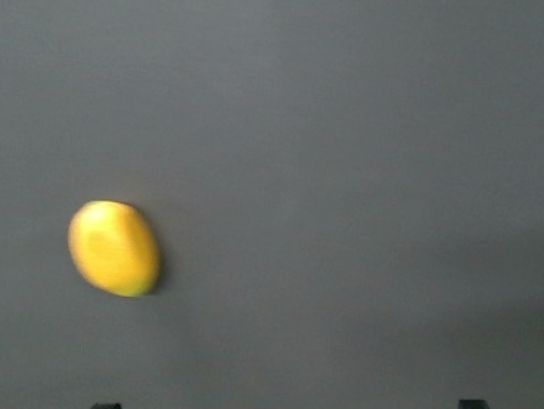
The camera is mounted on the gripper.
The spot at pixel x=273, y=58 lies at a distance from the lemon at x=114, y=248 of about 8.1 inches.
The Euclidean distance from the spot at pixel x=261, y=95 to the spot at pixel x=162, y=247 measures 6.2 inches.
The camera's distance to the lemon at x=114, y=248 comes out to 19.3 inches.
The spot at pixel x=22, y=211 sits 20.7 inches from the camera.
Looking through the camera, the spot at pixel x=42, y=141 is about 20.1 inches away.
Going straight from the spot at pixel x=136, y=265 to the spot at pixel x=521, y=166 covers 13.0 inches.
The distance between the lens and the spot at pixel x=273, y=58 is 18.1 inches.
The spot at pixel x=162, y=247 appears at a camera distance of 20.1 inches.
